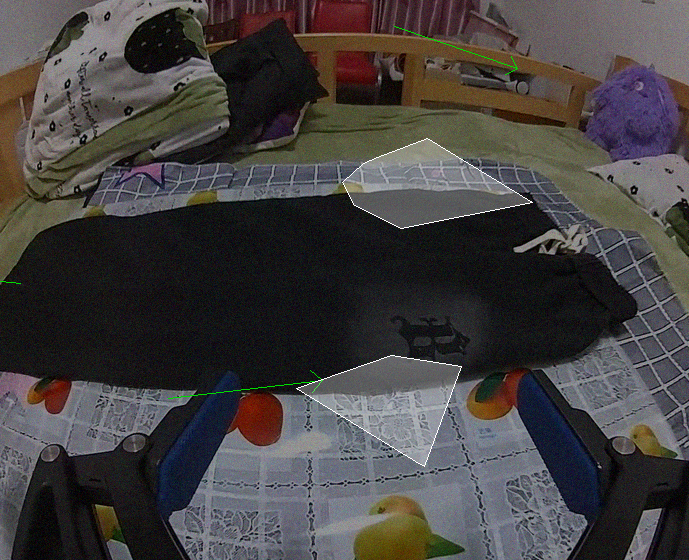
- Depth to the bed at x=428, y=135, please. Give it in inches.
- 32.2 inches
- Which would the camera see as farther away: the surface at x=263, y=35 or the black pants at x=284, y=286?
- The surface at x=263, y=35
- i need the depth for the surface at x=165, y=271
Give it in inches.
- 15.6 inches
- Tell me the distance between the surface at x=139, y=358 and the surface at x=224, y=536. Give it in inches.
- 7.7 inches
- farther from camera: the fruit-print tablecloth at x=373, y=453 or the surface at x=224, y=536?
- The fruit-print tablecloth at x=373, y=453
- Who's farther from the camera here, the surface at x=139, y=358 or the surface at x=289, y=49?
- The surface at x=289, y=49
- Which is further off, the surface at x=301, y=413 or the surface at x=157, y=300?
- The surface at x=157, y=300
